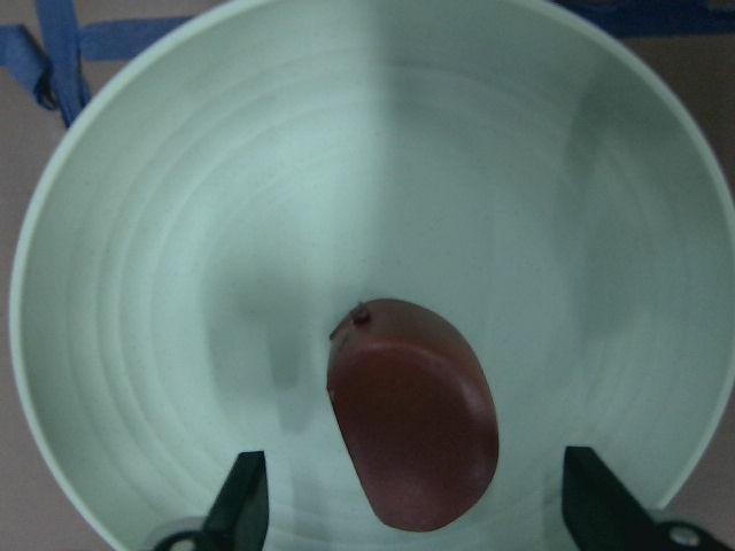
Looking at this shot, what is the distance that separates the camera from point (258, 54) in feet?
0.41

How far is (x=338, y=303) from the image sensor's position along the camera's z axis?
16.3 centimetres

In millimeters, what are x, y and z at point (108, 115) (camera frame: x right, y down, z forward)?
(-60, -37, 122)

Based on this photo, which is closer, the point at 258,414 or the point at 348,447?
the point at 348,447

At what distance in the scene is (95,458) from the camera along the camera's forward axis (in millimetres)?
155

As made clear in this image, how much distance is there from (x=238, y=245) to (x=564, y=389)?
114mm

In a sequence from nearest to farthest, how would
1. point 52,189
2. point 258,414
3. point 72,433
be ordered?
point 52,189
point 72,433
point 258,414

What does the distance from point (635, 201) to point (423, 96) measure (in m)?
0.07

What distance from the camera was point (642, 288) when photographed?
16.0 cm

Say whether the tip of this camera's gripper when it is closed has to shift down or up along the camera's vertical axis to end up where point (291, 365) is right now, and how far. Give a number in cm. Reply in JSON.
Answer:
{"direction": "up", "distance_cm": 2.9}

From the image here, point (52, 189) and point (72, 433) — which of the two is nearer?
point (52, 189)

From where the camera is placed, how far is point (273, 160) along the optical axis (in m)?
0.15

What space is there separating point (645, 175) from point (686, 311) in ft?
0.14

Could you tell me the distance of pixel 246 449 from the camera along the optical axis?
0.584 feet

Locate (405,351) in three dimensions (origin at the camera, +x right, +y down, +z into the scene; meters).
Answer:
(0.009, 0.018, 0.130)

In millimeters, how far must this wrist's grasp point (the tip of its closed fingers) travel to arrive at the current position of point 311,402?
38

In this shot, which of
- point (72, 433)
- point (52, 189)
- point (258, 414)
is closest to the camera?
point (52, 189)

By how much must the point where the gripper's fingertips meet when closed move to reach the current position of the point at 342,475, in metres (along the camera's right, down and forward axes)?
(-0.022, 0.011, 0.023)

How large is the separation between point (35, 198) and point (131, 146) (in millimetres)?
25

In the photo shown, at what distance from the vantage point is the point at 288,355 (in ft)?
0.55

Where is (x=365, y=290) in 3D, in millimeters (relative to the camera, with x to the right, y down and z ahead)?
(-1, 4, 163)

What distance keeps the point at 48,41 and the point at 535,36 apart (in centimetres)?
12.6

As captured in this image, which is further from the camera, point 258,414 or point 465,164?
point 258,414

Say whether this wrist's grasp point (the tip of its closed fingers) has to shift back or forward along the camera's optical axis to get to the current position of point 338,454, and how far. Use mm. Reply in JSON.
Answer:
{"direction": "forward", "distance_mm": 20}

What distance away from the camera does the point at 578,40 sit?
123 millimetres

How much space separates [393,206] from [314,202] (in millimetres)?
23

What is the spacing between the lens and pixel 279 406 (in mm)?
174
